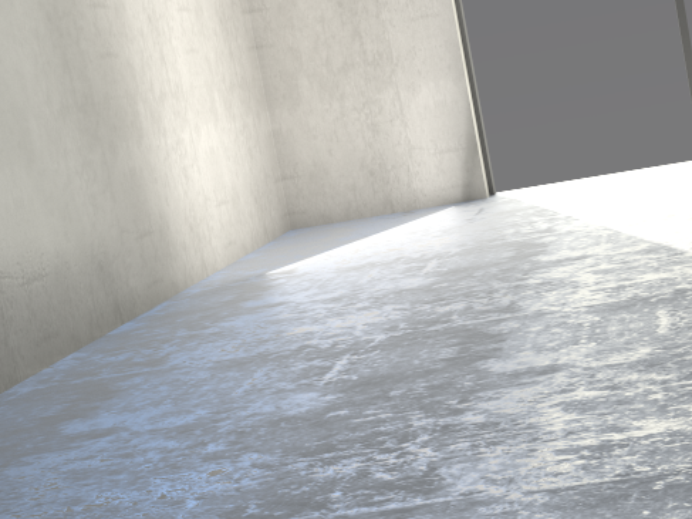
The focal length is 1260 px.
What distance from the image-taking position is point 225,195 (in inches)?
260

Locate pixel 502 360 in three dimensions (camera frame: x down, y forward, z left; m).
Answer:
(0.27, 3.37, -0.42)

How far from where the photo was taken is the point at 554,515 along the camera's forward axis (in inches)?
86.8

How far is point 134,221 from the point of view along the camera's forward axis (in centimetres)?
550

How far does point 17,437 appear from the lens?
3.65m

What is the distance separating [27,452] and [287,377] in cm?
72

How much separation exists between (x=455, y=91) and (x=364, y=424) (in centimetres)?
442

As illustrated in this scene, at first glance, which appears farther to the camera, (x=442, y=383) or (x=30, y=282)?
(x=30, y=282)

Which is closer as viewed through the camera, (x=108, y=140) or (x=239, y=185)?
(x=108, y=140)

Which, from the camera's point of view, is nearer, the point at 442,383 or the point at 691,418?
the point at 691,418

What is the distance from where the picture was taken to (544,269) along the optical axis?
459cm

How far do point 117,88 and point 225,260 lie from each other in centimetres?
127

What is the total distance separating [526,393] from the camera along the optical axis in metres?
3.01

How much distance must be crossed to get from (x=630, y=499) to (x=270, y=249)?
4736mm

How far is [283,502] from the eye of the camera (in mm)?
2594

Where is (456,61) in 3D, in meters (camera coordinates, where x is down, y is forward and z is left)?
(-1.13, 7.17, -0.63)

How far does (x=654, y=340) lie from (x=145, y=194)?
9.76 ft

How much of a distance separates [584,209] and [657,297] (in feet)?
7.47

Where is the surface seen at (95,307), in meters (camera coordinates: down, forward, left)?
(0.18, 5.05, 0.96)

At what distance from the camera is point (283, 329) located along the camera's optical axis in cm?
446

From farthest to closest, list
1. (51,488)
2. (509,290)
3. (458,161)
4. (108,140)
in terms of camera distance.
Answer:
1. (458,161)
2. (108,140)
3. (509,290)
4. (51,488)

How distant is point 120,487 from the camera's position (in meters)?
2.95

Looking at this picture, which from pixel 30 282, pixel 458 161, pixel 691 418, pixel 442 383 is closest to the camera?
pixel 691 418
